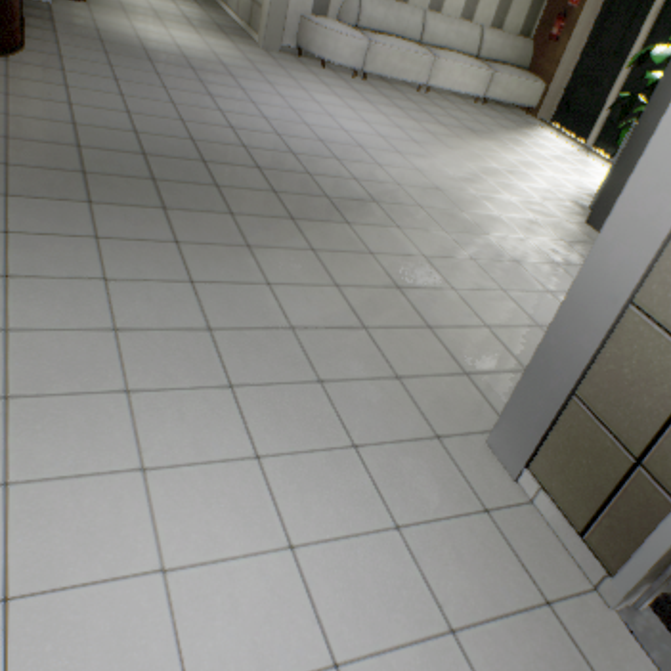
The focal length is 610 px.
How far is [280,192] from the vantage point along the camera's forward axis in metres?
5.42

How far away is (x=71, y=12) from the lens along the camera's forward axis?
339 inches

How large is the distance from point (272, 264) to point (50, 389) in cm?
187

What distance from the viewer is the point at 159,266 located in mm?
3928

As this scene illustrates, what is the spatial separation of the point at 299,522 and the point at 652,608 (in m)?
1.63

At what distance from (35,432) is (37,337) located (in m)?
0.67

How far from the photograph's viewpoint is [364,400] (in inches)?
131

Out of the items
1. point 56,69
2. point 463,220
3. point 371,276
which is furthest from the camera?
point 56,69

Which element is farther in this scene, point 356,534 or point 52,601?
point 356,534

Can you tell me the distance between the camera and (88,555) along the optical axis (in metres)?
2.20

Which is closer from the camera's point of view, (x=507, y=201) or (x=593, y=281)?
(x=593, y=281)

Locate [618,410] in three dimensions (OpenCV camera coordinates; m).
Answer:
(1.21, 0.32, 2.54)

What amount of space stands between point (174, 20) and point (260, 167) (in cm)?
562

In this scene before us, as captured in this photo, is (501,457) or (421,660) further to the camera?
(501,457)

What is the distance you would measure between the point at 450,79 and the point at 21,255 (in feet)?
28.5

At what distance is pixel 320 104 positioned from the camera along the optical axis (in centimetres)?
818

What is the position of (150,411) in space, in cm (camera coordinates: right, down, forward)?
(-86, 36, 286)

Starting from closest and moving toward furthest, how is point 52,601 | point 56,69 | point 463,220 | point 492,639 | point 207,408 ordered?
point 52,601 < point 492,639 < point 207,408 < point 463,220 < point 56,69

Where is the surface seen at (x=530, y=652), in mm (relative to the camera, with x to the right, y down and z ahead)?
(764, 1243, 2281)

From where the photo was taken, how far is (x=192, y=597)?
215 cm

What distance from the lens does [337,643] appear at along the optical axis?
7.01 feet

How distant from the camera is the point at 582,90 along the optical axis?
10.7 m

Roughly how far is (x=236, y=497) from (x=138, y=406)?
2.24ft
